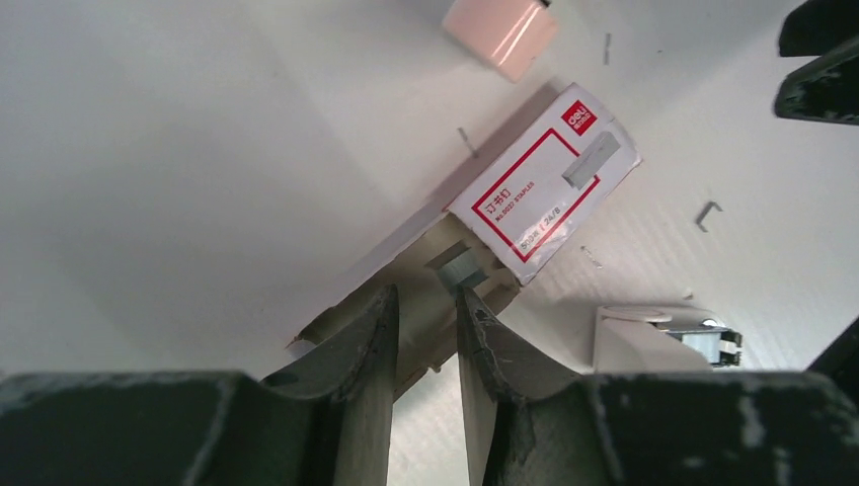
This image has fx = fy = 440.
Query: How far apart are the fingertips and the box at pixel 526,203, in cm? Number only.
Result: 4.7
